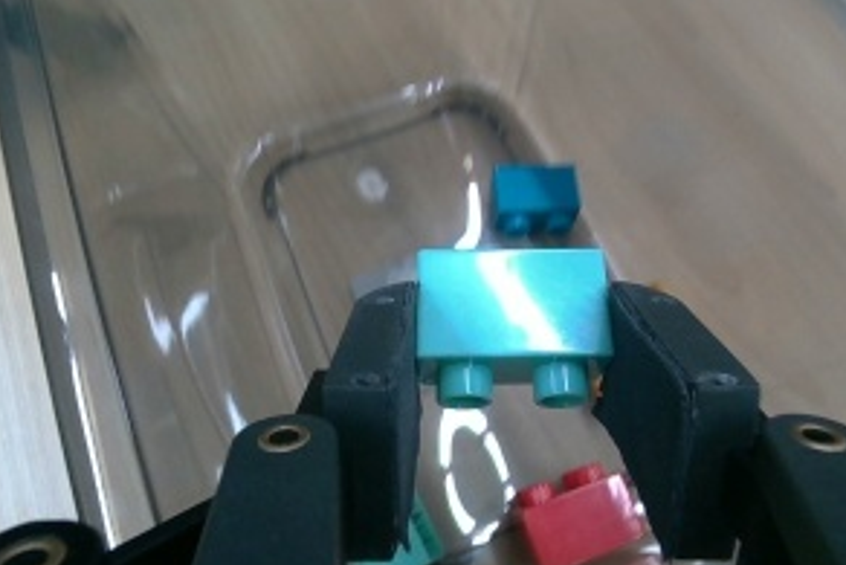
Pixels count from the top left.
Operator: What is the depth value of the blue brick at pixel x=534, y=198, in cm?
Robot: 23.4 cm
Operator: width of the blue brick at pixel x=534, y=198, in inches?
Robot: 1.2 in
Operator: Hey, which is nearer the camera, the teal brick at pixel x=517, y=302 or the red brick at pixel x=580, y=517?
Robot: the teal brick
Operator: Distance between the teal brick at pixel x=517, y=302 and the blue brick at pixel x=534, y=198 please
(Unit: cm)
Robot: 14.1 cm
